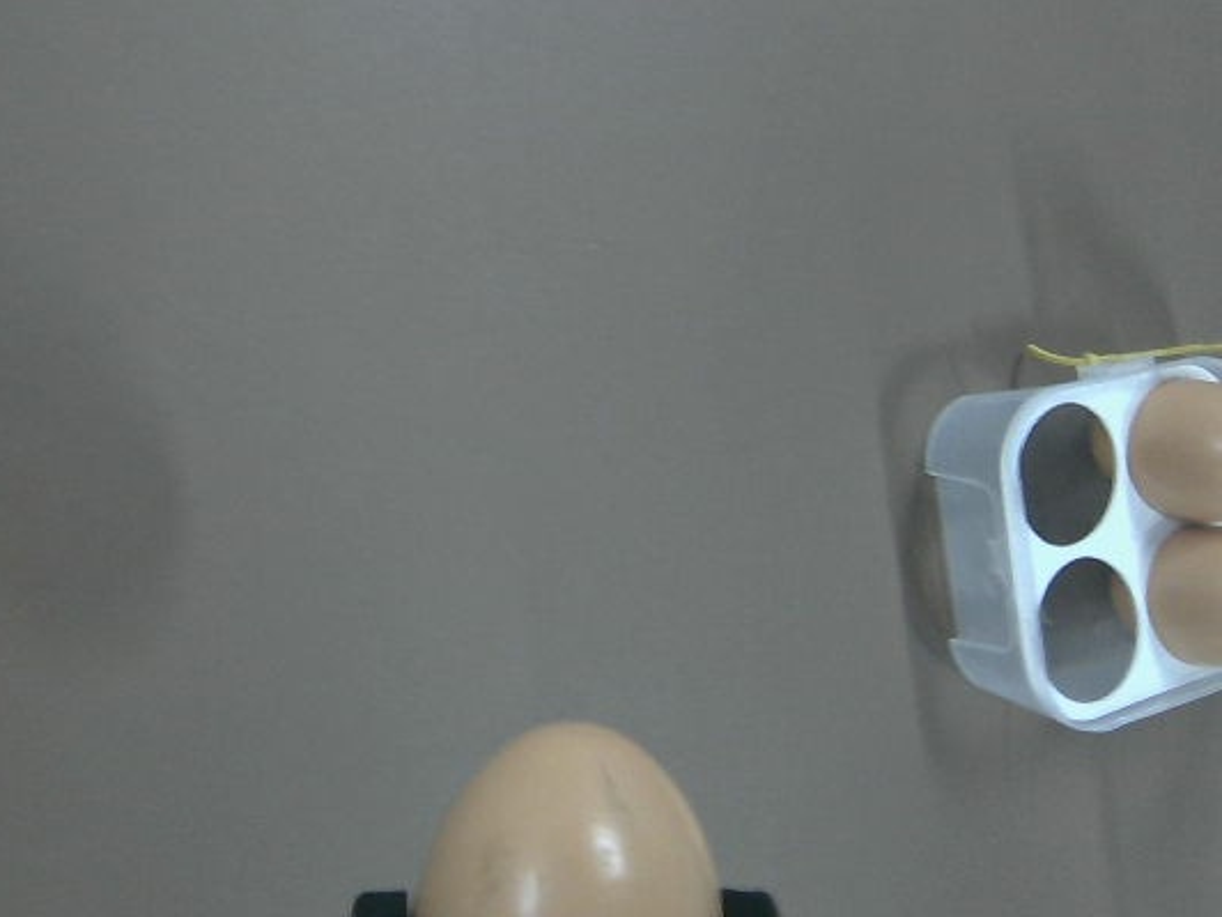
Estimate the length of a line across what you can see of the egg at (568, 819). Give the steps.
Physical size ≈ 3.6 cm
Opposite edges: (444, 819), (697, 819)
Size in the image = 697 - 444 = 253 px
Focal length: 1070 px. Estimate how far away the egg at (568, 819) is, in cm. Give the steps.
Distance from the camera = focal length · physical size / size in the image = 1070 · 3.6 / 253 = 15.2 cm
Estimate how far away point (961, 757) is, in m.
0.336
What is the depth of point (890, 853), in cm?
32.5
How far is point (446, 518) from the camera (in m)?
0.287
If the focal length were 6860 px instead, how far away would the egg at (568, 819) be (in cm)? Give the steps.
Distance from the camera = focal length · physical size / size in the image = 6860 · 3.6 / 253 = 97.6 cm
